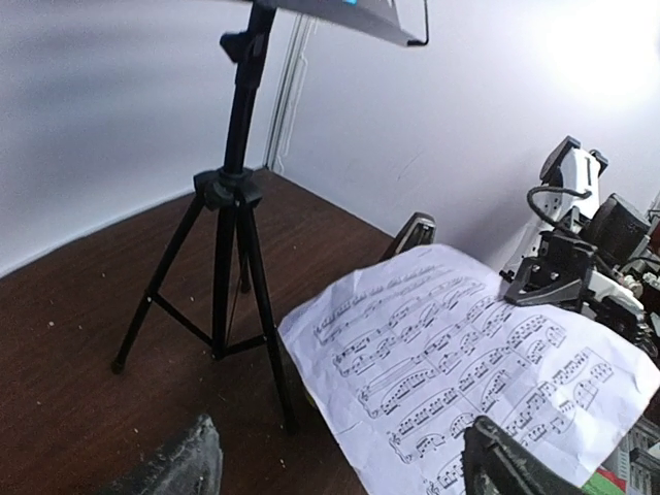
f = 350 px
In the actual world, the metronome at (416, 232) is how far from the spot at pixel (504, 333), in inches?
14.1 in
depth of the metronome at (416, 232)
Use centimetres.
58.2 cm
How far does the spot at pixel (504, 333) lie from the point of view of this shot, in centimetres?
23.7 cm
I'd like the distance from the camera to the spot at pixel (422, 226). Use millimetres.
575 mm
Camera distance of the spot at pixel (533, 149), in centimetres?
69.5 cm
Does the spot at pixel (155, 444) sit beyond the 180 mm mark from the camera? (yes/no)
yes
